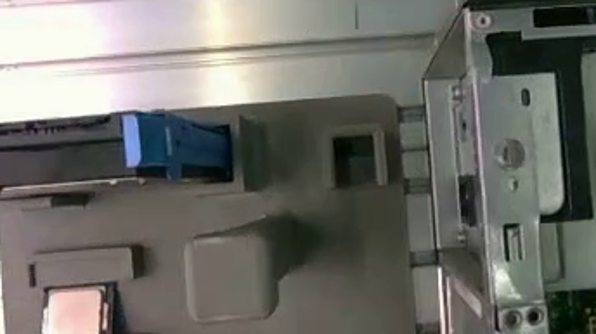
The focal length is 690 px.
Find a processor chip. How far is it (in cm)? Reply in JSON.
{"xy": [77, 312], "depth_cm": 35.6}
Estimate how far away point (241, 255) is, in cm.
23.0
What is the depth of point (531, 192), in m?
0.21
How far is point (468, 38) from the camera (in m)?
0.21
